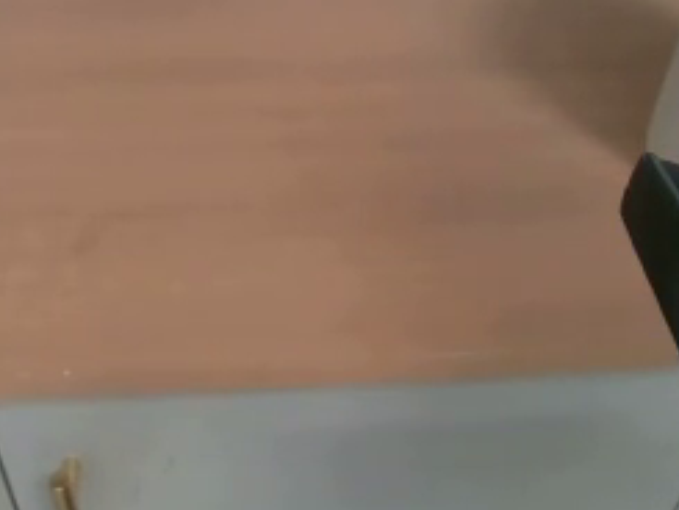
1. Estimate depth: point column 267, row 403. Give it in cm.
about 42.7 cm
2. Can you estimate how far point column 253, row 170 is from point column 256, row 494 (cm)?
about 18.6 cm
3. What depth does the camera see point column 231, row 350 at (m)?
about 0.429 m
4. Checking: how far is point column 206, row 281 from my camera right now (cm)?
about 46.0 cm
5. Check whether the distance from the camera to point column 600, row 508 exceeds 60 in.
no
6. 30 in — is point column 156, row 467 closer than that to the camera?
yes
